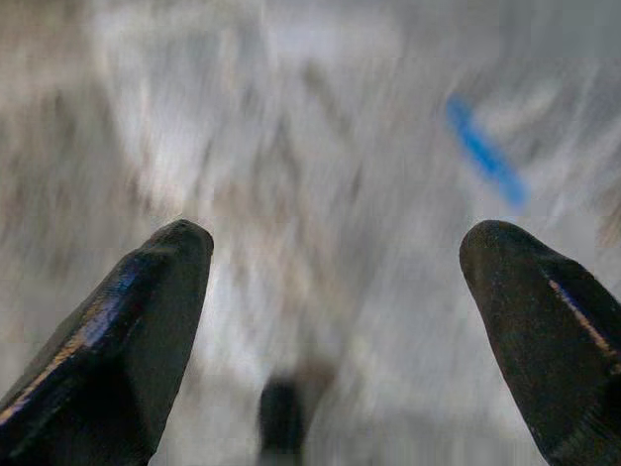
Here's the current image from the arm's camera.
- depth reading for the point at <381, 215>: 27.4 in
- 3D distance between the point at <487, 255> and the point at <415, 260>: 23.8 in
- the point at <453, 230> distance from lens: 27.1 in
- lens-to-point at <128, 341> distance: 2.4 in
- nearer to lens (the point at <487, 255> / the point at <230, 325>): the point at <487, 255>
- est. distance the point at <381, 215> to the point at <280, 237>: 7.0 in
